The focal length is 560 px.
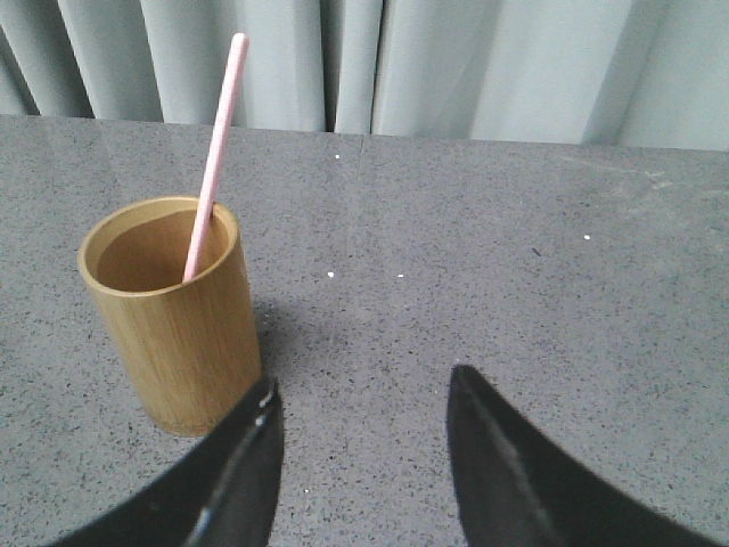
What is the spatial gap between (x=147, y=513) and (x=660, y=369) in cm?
40.8

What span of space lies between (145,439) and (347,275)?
19.5 cm

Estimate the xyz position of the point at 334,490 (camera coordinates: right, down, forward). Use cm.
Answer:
(-1.6, 13.4, 32.9)

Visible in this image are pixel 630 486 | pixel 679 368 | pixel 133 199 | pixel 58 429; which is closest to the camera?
pixel 630 486

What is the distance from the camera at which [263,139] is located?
0.62 metres

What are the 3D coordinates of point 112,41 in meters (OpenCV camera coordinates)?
(-0.272, -0.239, 0.620)

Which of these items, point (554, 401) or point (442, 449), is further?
point (554, 401)

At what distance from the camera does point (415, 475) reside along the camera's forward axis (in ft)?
1.10

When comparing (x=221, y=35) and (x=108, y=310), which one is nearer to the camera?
(x=108, y=310)

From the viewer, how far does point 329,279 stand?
0.46 meters

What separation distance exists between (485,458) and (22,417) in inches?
14.56

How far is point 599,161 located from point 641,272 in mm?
173

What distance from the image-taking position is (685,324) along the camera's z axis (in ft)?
1.41

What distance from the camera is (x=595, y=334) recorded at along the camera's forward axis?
42.1cm

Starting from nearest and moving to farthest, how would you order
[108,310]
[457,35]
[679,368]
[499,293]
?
1. [108,310]
2. [679,368]
3. [499,293]
4. [457,35]

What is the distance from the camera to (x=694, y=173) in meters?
0.58

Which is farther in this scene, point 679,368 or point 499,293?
point 499,293

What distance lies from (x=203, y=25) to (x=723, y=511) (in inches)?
23.98

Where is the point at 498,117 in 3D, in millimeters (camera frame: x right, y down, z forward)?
(159, -165, 653)

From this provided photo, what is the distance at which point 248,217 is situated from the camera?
0.52 metres

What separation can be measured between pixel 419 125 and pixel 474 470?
1.891 feet

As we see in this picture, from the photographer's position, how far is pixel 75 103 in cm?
67.4

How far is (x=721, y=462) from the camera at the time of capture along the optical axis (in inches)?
13.61
